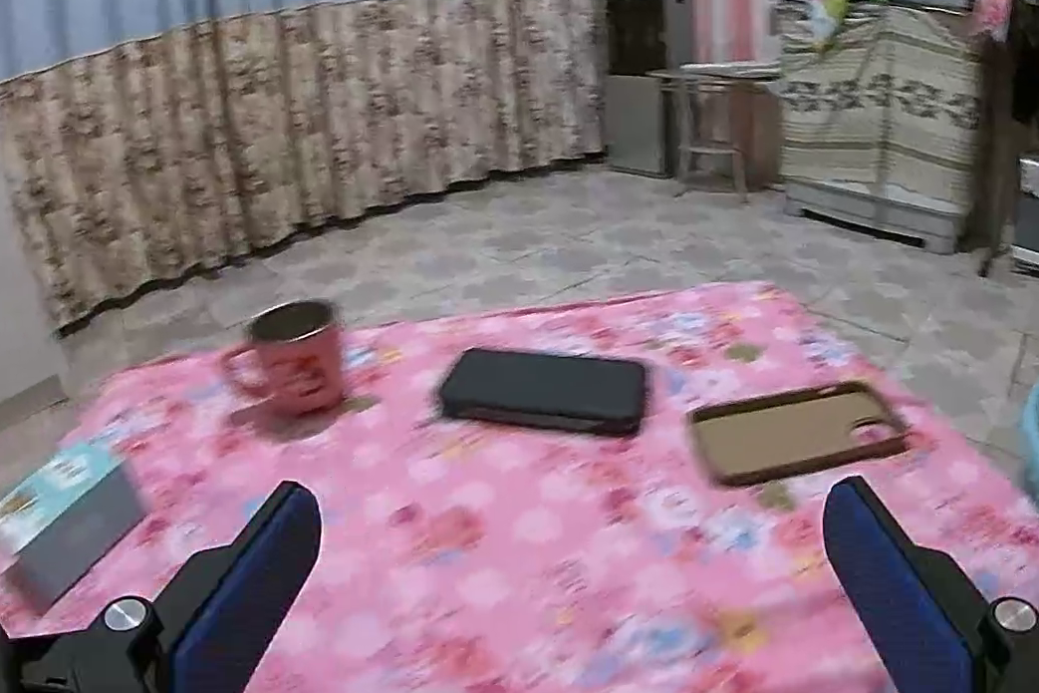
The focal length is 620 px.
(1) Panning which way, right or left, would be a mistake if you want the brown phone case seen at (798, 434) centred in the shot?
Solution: Left.
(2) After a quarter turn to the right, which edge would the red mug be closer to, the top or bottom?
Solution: Top.
